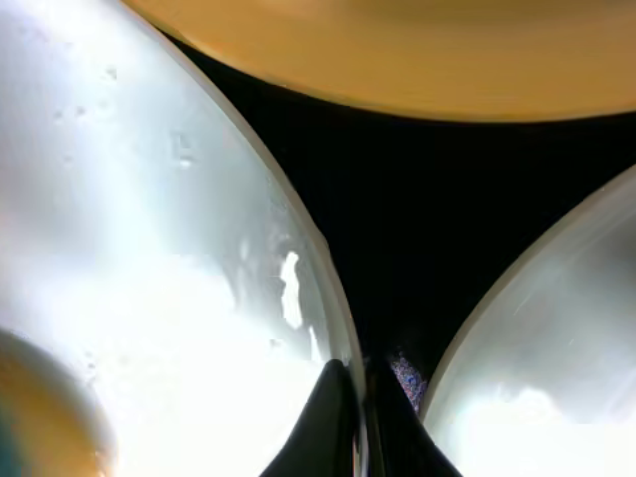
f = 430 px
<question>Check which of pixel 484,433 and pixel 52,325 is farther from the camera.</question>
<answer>Pixel 52,325.</answer>
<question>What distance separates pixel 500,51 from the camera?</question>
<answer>7.9 centimetres.</answer>
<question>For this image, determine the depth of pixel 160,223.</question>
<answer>10.4 centimetres.</answer>
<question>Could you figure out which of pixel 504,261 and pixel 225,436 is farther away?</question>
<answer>Pixel 225,436.</answer>
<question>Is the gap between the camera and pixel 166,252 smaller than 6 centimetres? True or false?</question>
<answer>False.</answer>
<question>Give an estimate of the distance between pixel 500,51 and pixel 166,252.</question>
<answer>8.6 centimetres.</answer>
